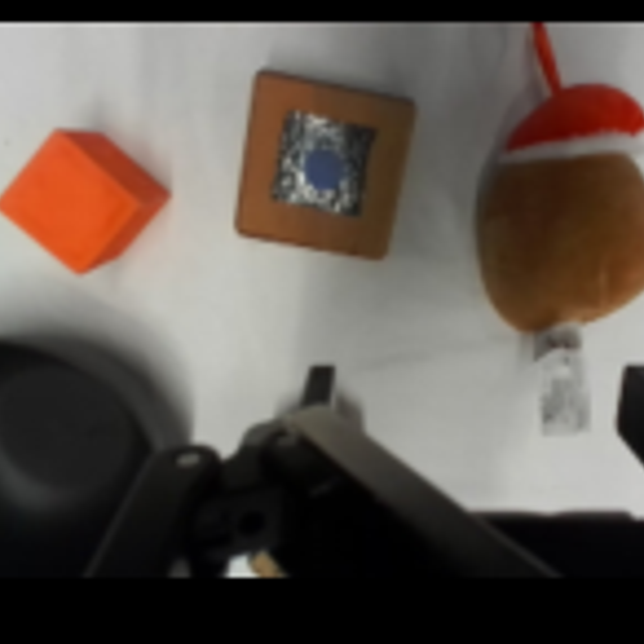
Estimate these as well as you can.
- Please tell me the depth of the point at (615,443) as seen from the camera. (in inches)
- 14.6 inches
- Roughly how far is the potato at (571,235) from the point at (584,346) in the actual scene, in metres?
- 0.126 metres
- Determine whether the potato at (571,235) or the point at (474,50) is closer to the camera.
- The potato at (571,235)
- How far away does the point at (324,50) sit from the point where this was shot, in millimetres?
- 308 millimetres
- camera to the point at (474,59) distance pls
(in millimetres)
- 304 millimetres
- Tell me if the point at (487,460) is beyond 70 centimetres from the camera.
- No
